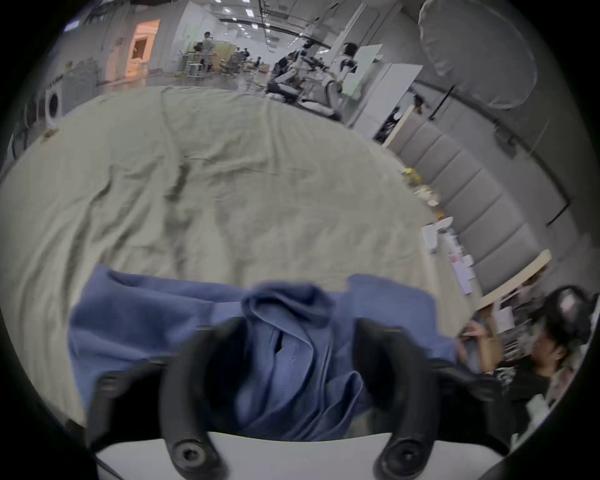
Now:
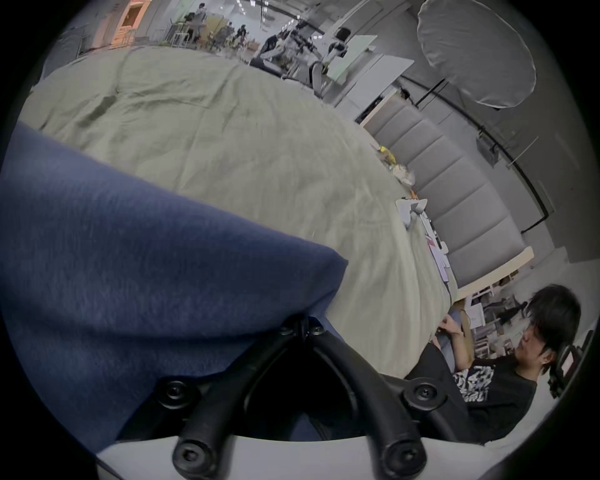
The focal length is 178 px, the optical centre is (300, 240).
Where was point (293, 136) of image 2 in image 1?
[342, 190]
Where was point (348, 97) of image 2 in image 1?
[366, 112]
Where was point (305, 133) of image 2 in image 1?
[348, 181]
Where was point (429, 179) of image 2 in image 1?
[453, 195]
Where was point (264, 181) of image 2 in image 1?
[336, 243]
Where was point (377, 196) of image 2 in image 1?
[409, 229]
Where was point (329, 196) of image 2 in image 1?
[376, 243]
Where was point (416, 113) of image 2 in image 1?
[435, 129]
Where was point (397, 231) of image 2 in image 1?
[424, 259]
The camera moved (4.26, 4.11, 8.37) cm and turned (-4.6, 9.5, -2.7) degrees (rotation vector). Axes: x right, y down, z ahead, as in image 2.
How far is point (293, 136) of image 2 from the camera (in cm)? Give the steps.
Match in image 1: (342, 190)
Lens distortion: too large to triangulate
Estimated depth: about 25.0 cm
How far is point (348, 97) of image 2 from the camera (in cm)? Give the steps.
Match in image 1: (366, 112)
Lens distortion: too large to triangulate
Estimated depth: about 244.2 cm
